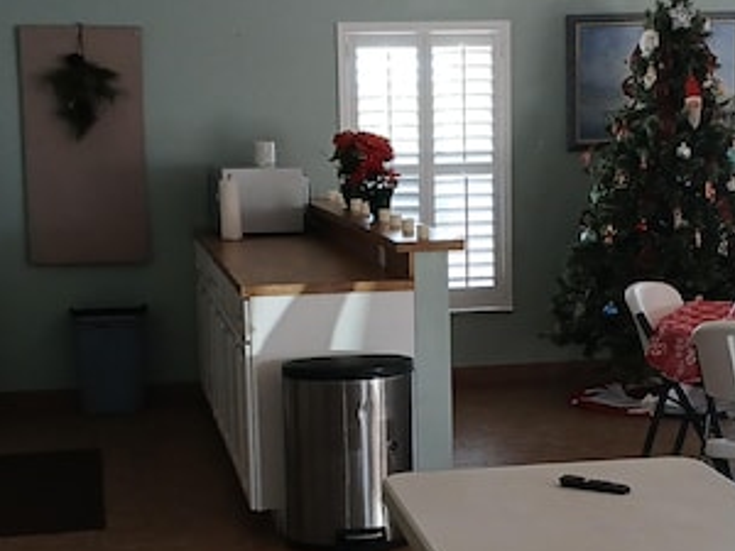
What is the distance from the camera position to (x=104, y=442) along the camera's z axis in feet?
24.2

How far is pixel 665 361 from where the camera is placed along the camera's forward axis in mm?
5306

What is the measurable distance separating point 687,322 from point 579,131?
328 cm

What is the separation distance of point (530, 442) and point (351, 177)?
156cm

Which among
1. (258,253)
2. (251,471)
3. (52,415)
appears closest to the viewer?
(251,471)

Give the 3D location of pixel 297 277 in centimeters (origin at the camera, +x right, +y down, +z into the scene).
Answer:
(-26, 1, 573)

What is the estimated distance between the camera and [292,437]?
5.40 metres

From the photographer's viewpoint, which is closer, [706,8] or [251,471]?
[251,471]

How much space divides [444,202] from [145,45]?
182cm

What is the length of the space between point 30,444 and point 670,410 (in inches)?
121

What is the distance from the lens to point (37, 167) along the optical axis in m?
8.15

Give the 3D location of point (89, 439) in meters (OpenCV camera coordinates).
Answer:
(-1.34, 0.79, 7.46)

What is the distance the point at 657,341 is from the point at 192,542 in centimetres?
183

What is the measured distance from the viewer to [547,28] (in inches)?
336

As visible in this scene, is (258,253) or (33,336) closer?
(258,253)

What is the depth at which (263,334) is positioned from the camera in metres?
5.52

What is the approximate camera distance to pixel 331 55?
330 inches

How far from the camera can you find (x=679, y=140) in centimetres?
774

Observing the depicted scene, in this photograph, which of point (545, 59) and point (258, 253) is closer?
point (258, 253)

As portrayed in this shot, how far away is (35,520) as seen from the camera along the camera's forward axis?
596 centimetres

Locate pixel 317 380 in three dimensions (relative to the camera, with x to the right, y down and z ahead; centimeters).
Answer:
(-17, 36, 528)

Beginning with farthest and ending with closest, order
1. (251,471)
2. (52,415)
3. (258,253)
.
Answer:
(52,415) > (258,253) > (251,471)

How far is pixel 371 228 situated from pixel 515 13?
2756 mm
